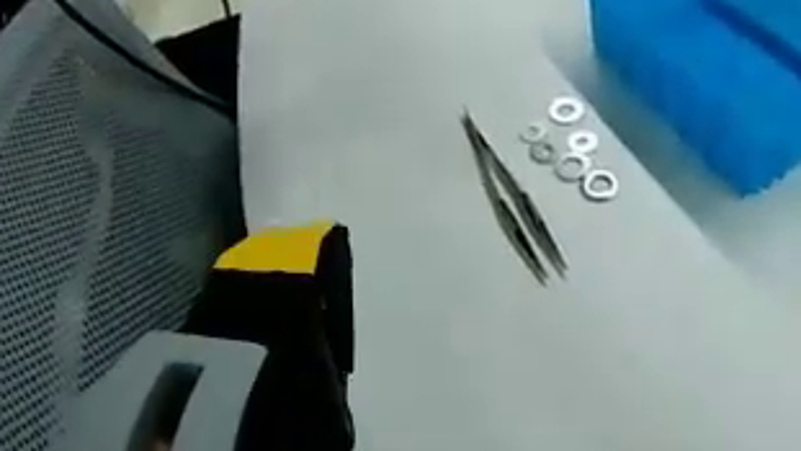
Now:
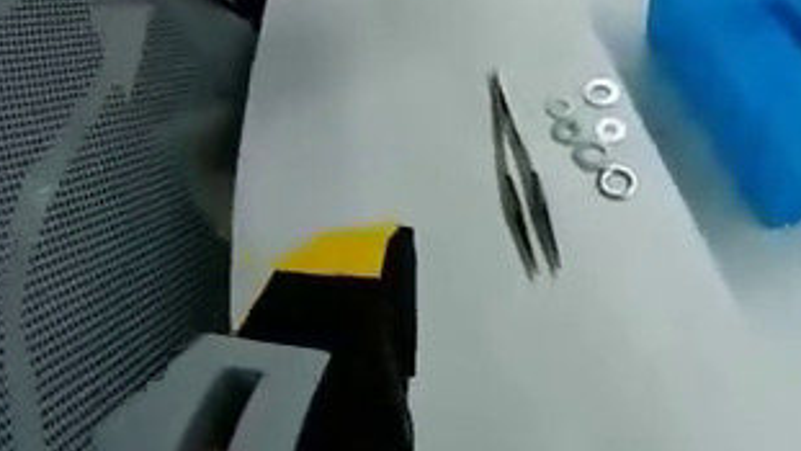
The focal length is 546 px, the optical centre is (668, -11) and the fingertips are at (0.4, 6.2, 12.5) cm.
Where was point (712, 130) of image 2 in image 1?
[673, 122]
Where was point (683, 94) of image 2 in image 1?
[640, 95]
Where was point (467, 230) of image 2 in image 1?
[475, 256]
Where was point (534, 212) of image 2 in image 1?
[532, 227]
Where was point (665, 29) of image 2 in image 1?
[611, 41]
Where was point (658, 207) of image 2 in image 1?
[641, 200]
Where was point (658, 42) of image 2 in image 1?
[606, 55]
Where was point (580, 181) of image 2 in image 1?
[566, 192]
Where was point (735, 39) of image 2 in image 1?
[677, 38]
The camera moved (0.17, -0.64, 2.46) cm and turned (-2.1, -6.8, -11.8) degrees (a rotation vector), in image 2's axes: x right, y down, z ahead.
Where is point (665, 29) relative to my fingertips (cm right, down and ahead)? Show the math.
Same point in image 1: (611, 41)
Lens distortion: small
Without the rotation = (611, 41) rotated by (2.1, 6.8, 11.8) degrees = (668, 15)
Parallax in y = 15 - 29 = -14 px
Pixels from centre = 15 - (-11) = 26 px
Depth = (focal length * move down - pixels from centre * move ahead) / parallax = (546 * (-0.64) - 26 * 2.46) / (-14) = (-349.44 - 63.96) / (-14) = -413.4 / (-14) = 29.5 cm
Right of the camera = (x - centre x) * depth / focal length = (665 - 668) * 29.5 / 546 = -0.2 cm
Down from the camera = (y - centre y) * depth / focal length = (29 - (-11)) * 29.5 / 546 = 2.2 cm
Offset = (right, down, depth) - fingertips = (-0.2, 2.2, 29.5) - (0.4, 6.2, 12.5) = (-0.6, -4.0, 17.0) cm
Would the fingertips close on that exact spot? no
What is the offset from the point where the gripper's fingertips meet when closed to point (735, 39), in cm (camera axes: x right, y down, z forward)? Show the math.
Same point in image 1: (677, 38)
Lens distortion: too large to triangulate
Depth ≈ 33.7 cm
Right of the camera = (x - centre x) * depth / focal length = (735 - 668) * 33.7 / 546 = 4.1 cm
Down from the camera = (y - centre y) * depth / focal length = (39 - (-11)) * 33.7 / 546 = 3.1 cm
Offset = (right, down, depth) - fingertips = (4.1, 3.1, 33.7) - (0.4, 6.2, 12.5) = (3.7, -3.1, 21.2) cm
Would the fingertips close on that exact spot? no
